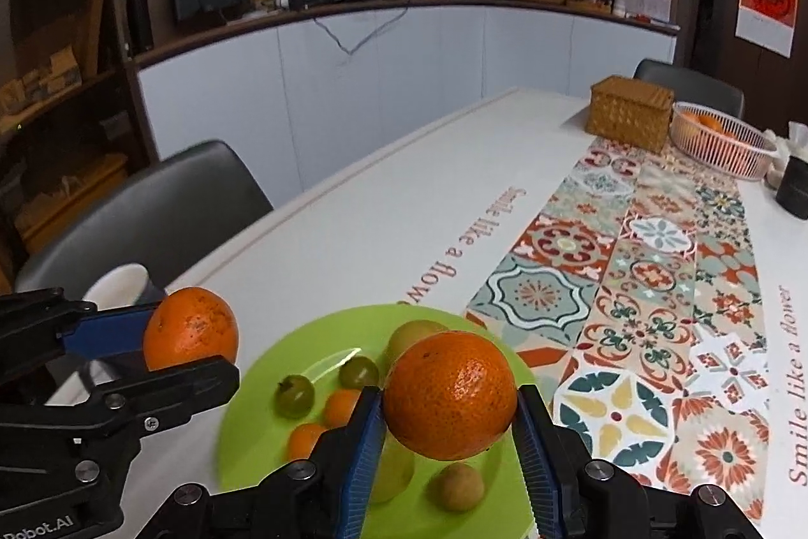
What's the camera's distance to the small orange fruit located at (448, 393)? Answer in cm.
Around 10.4 centimeters.

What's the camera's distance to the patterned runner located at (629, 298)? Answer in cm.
Around 35.0 centimeters.

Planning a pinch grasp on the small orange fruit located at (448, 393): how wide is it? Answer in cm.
About 3.9 centimeters across.

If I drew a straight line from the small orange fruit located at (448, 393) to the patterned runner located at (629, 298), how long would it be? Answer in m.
Best guess: 0.301 meters.

